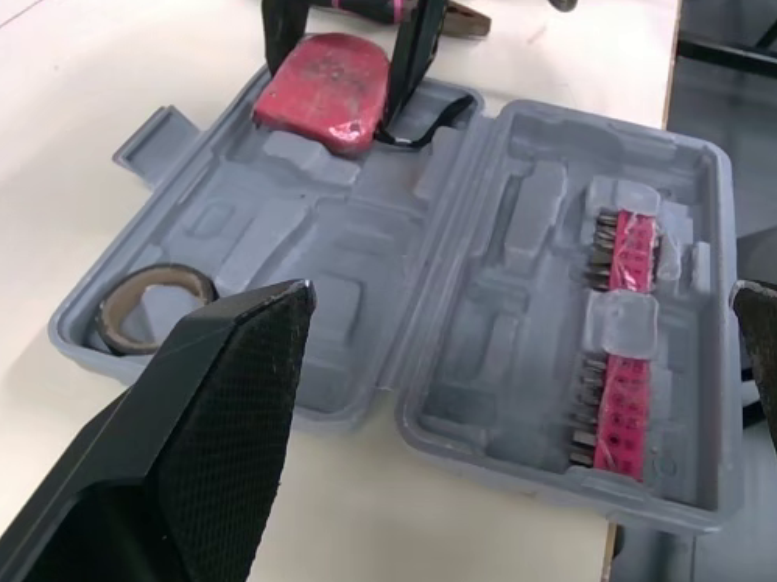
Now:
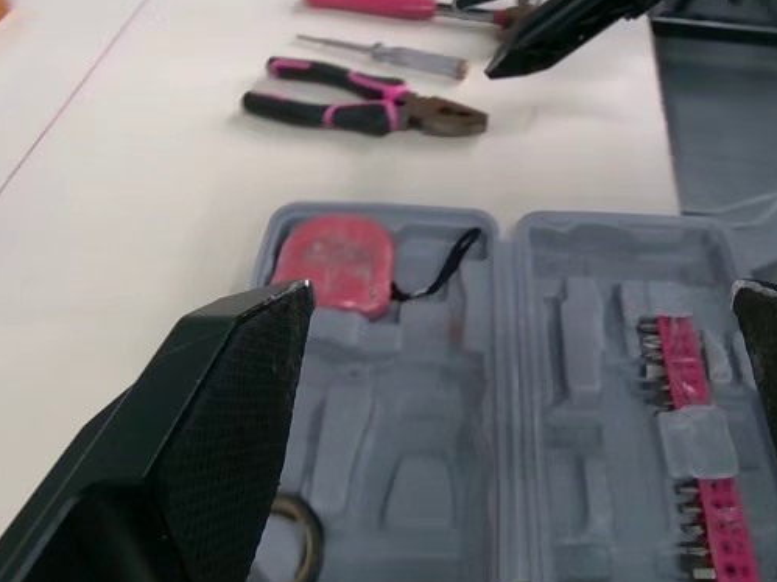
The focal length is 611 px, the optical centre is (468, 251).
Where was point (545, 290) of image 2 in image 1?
[515, 169]
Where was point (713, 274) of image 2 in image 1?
[697, 196]
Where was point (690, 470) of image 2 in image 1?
[604, 345]
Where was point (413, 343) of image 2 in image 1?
[365, 184]
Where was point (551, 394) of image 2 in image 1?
[484, 250]
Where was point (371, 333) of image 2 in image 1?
[329, 164]
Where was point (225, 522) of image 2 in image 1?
on the gripper
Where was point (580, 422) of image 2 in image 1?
[506, 283]
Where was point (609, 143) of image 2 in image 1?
[621, 67]
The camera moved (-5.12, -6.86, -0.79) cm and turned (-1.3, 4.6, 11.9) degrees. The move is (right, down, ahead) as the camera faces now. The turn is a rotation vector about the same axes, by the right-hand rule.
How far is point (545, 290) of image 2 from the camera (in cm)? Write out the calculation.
In image 1: (515, 169)
Lens distortion: small
With the camera's turn undone = (515, 169) rotated by (1.3, -4.6, -11.9) degrees = (447, 152)
Parallax in y = 152 - 290 = -138 px
Pixels from centre = 152 - 251 = -99 px
Depth = (focal length * move down - pixels from centre * move ahead) / parallax = (611 * (-6.86) - (-99) * (-0.79)) / (-138) = (-4191.46 - 78.21) / (-138) = -4269.67 / (-138) = 30.9 cm
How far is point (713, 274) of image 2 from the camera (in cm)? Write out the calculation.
In image 1: (697, 196)
Lens distortion: small
With the camera's turn undone = (697, 196) rotated by (1.3, -4.6, -11.9) degrees = (626, 144)
Parallax in y = 144 - 274 = -130 px
Pixels from centre = 144 - 251 = -107 px
Depth = (focal length * move down - pixels from centre * move ahead) / parallax = (611 * (-6.86) - (-107) * (-0.79)) / (-130) = (-4191.46 - 84.53) / (-130) = -4275.99 / (-130) = 32.9 cm
